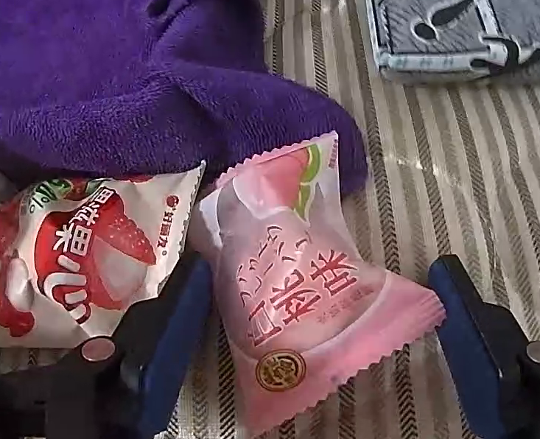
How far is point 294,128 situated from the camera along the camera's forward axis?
0.418 feet

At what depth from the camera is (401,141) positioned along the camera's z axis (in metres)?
0.143

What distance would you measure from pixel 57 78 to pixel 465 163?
0.157 meters

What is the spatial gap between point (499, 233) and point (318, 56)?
93 mm

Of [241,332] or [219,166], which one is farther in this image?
[219,166]

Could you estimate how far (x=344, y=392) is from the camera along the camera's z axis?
0.114 metres

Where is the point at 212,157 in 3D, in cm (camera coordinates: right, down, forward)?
(-1.7, -1.7, 12.9)

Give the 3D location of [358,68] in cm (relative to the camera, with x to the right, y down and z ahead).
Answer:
(3.2, -5.6, 15.9)

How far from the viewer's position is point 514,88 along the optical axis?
145 mm

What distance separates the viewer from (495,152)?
0.136m

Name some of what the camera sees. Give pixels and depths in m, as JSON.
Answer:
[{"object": "purple towel", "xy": [50, 35], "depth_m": 0.179}, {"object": "pink peach snack packet", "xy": [309, 295], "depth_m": 0.104}, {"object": "white strawberry packet", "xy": [74, 257], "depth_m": 0.111}]

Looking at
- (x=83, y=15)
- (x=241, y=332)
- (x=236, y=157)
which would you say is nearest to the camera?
(x=241, y=332)

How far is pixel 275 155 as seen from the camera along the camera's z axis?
116mm

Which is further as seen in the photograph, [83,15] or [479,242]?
[83,15]

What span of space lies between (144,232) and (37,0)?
16.3cm

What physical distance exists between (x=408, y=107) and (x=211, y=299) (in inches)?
3.63

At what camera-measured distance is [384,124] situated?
14.6cm

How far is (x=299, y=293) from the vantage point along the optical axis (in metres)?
0.105
